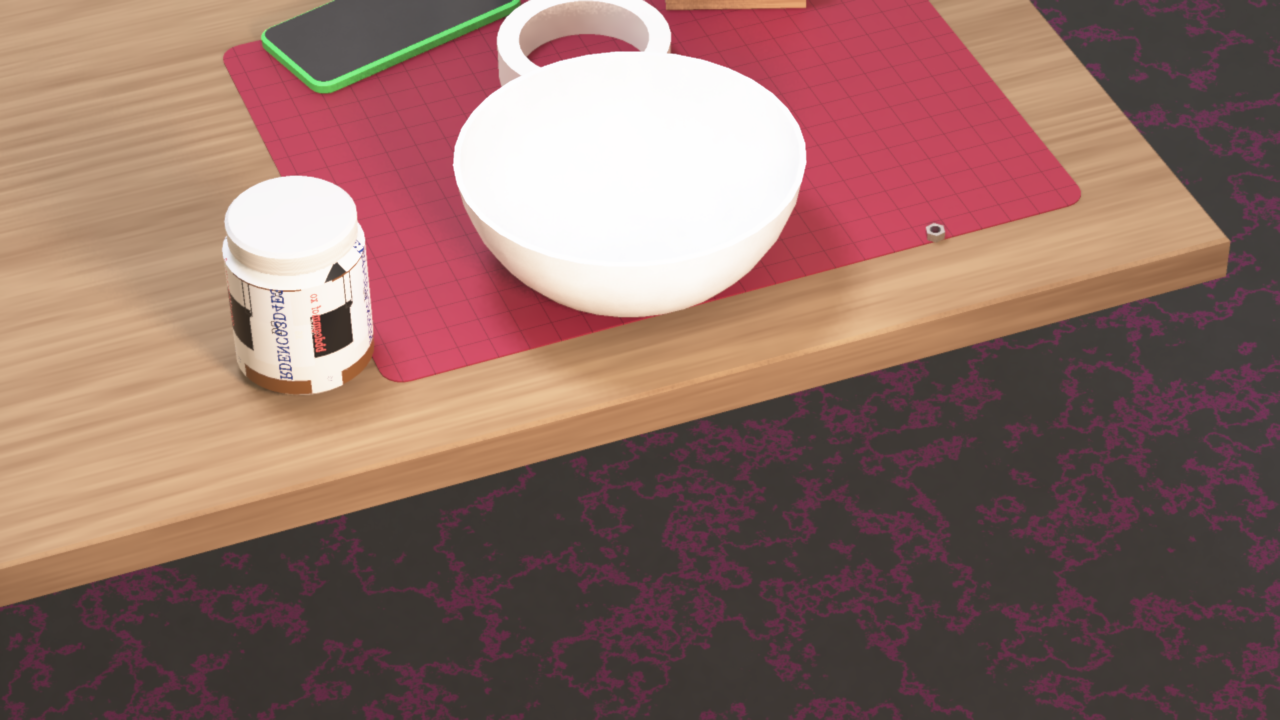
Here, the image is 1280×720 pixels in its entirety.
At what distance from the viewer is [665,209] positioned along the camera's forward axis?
1785mm

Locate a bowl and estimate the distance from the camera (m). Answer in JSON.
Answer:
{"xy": [630, 179], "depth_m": 1.794}

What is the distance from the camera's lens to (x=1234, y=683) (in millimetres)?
2598

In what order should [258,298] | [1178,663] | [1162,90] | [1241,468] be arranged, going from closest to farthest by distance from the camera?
[258,298]
[1178,663]
[1241,468]
[1162,90]

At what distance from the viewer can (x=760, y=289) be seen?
1742 millimetres

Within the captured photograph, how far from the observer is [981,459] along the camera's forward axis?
280.2 cm

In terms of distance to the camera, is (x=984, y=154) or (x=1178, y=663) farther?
(x=1178, y=663)

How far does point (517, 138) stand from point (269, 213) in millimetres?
182

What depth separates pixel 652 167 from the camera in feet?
5.885

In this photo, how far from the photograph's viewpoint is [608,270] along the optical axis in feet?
5.393

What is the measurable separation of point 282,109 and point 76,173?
0.411 ft

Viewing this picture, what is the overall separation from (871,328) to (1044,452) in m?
1.119

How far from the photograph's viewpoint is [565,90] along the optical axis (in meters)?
1.781

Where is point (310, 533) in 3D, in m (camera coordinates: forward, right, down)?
(2.747, -0.279, 0.147)

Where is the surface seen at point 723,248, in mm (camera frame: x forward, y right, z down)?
(1650, 43, -57)

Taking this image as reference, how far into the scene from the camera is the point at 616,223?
177.9 centimetres

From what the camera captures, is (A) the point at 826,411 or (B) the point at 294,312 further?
(A) the point at 826,411

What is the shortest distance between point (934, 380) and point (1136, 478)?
0.210 metres
